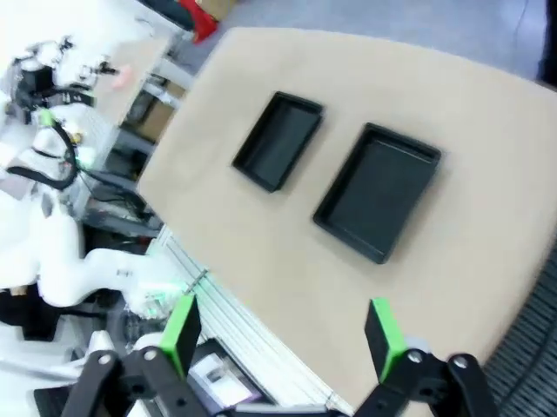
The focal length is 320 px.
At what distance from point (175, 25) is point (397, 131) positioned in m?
3.511

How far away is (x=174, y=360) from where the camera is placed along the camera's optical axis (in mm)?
97

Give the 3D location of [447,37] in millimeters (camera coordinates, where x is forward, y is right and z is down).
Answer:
(1333, 931, -985)

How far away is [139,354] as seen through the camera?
0.091m

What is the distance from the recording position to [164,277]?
87.9cm

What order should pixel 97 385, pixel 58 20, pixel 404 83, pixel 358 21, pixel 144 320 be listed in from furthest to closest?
1. pixel 58 20
2. pixel 358 21
3. pixel 144 320
4. pixel 404 83
5. pixel 97 385

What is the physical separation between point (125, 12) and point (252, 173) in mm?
3207

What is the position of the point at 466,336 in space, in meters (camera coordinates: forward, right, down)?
(0.341, 0.251, 0.160)

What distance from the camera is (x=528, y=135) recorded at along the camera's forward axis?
0.347 m

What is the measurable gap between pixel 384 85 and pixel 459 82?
13.9 centimetres

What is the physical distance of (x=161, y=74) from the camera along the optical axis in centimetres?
214.4

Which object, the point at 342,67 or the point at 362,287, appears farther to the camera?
the point at 342,67

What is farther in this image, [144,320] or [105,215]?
[105,215]

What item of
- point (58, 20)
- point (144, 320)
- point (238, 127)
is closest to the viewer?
point (238, 127)

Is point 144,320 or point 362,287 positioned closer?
point 362,287

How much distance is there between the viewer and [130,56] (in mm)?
1757

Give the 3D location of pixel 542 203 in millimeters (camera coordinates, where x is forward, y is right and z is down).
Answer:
(320, 366, -18)

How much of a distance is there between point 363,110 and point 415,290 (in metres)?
0.319

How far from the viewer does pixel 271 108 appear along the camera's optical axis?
615 mm

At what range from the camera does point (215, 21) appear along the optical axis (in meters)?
2.671

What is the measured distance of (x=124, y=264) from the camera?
2.583ft

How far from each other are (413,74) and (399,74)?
27mm

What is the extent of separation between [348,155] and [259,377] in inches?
20.70
